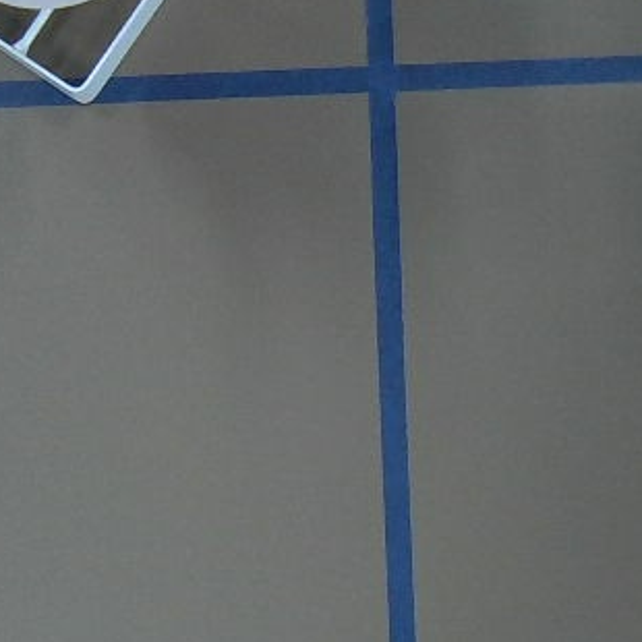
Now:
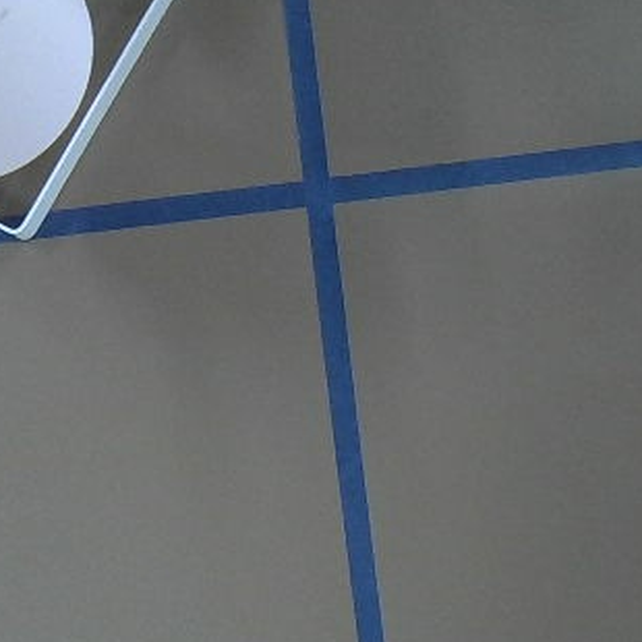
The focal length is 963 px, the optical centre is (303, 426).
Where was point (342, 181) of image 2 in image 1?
[407, 69]
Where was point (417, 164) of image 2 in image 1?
[483, 58]
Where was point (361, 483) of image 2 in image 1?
[401, 376]
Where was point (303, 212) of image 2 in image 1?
[365, 97]
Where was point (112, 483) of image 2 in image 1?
[152, 355]
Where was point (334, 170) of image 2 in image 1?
[399, 58]
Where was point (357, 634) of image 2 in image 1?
[384, 527]
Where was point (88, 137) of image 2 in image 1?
[155, 4]
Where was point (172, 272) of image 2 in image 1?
[229, 148]
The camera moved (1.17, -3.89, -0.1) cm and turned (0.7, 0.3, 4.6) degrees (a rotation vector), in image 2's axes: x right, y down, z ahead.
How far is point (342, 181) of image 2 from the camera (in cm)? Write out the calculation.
In image 1: (407, 69)
Lens distortion: small
With the camera's turn undone = (407, 69) rotated by (-0.7, -0.3, -4.6) degrees = (373, 76)
Disparity in y = 76 - 181 = -105 px
Pixels from centre = 76 - 426 = -350 px
Depth = (focal length * move down - pixels from centre * move ahead) / disparity = (963 * (-3.89) - (-350) * (-0.1)) / (-105) = (-3746.07 - 35) / (-105) = -3781.07 / (-105) = 36.0 cm
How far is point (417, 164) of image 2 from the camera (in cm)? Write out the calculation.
In image 1: (483, 58)
Lens distortion: small
With the camera's turn undone = (483, 58) rotated by (-0.7, -0.3, -4.6) degrees = (448, 59)
Disparity in y = 59 - 164 = -105 px
Pixels from centre = 59 - 426 = -367 px
Depth = (focal length * move down - pixels from centre * move ahead) / disparity = (963 * (-3.89) - (-367) * (-0.1)) / (-105) = (-3746.07 - 36.7) / (-105) = -3782.77 / (-105) = 36.0 cm
